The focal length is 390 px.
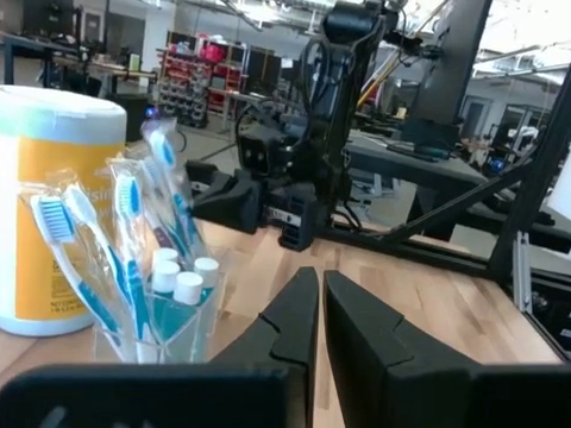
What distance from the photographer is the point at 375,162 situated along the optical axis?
1071mm

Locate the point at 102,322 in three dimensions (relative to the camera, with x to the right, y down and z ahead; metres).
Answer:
(-0.125, 0.074, 0.261)

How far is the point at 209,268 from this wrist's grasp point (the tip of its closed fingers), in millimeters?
251

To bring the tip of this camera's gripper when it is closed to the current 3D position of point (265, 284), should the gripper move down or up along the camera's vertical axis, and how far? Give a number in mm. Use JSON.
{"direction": "down", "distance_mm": 72}

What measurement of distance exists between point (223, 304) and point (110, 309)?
19.0 cm

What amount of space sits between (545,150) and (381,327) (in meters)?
0.734

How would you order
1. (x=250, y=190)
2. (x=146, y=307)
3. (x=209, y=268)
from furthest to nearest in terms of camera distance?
(x=250, y=190)
(x=209, y=268)
(x=146, y=307)

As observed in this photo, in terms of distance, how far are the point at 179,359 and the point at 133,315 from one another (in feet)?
0.196

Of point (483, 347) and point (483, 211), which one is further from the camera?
point (483, 211)

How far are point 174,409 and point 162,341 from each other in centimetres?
28.8

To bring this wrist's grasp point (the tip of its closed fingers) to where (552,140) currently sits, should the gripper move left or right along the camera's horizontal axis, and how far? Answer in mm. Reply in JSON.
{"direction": "right", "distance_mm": 442}

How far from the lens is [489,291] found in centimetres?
64.3

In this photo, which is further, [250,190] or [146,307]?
[250,190]

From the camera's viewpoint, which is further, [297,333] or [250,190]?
[250,190]

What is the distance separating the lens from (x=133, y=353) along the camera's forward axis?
286 mm

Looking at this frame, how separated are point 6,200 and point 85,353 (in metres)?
0.144

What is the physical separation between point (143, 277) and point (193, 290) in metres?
0.042

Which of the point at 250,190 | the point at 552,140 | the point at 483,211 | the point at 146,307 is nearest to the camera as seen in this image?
the point at 146,307

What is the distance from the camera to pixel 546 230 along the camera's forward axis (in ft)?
2.963

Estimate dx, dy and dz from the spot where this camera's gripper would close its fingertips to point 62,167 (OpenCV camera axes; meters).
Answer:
(-0.192, -0.059, 0.203)

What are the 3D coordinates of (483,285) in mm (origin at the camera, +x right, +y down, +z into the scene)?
(341, 124, 659)

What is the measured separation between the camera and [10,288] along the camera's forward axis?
337 millimetres

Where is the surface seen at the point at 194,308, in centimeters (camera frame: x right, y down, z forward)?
(-7.7, 8.0, 32.3)

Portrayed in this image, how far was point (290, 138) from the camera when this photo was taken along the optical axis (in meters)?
0.452

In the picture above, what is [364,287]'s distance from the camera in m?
0.570

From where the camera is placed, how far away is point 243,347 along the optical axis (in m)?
0.063

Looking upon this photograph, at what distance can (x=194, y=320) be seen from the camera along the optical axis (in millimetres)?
321
